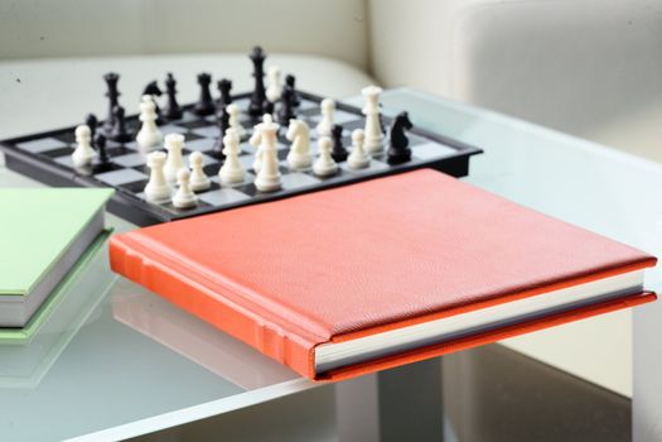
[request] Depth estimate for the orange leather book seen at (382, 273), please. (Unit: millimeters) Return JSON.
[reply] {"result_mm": 1329}
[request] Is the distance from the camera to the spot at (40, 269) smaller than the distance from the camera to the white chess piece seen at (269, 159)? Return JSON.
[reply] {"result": true}
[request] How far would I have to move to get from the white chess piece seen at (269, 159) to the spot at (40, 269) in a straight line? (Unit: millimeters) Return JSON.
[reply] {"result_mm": 282}
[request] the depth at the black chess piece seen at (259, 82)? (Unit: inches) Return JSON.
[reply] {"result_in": 73.5}
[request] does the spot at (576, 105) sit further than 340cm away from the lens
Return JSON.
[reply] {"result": false}
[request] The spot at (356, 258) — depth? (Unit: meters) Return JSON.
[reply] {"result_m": 1.363}
